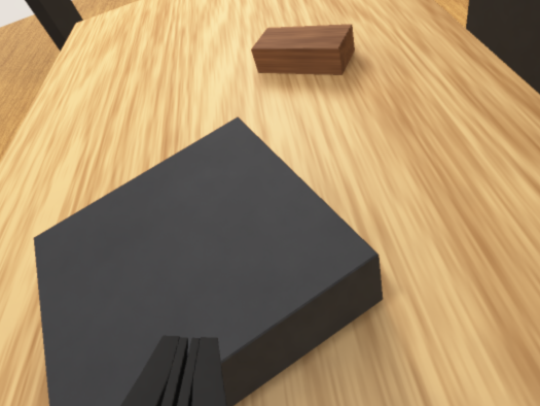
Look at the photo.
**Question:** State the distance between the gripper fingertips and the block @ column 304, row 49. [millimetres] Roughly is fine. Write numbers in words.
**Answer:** Three hundred forty millimetres

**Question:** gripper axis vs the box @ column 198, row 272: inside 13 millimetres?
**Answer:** No

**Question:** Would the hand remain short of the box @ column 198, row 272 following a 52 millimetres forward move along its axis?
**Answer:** Yes

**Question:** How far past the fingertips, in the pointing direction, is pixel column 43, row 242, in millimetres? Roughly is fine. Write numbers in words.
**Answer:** One hundred sixty-nine millimetres

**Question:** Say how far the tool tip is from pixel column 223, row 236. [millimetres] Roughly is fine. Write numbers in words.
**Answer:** One hundred twenty-seven millimetres

